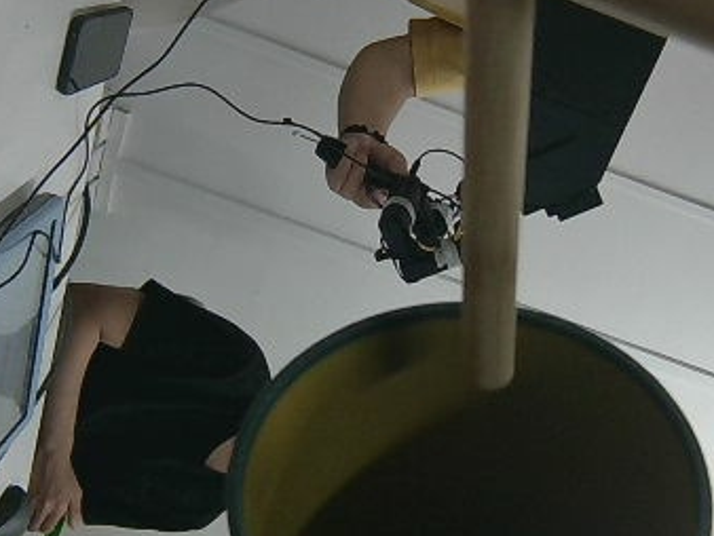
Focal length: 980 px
Operator: Do you think the point at (30, 279) or the point at (431, 64) is closer to the camera?
(a) the point at (431, 64)
(b) the point at (30, 279)
Robot: b
Operator: Do you think the point at (562, 205) or the point at (311, 51) is closer to the camera?
(a) the point at (311, 51)
(b) the point at (562, 205)
Robot: b
Operator: Do you think the point at (476, 433) or the point at (691, 309) is closer to the camera?
(a) the point at (476, 433)
(b) the point at (691, 309)
Robot: a
Operator: i need the depth for the point at (64, 184)
(a) 235.4 centimetres
(b) 54.6 centimetres
(c) 113.4 centimetres
Robot: c
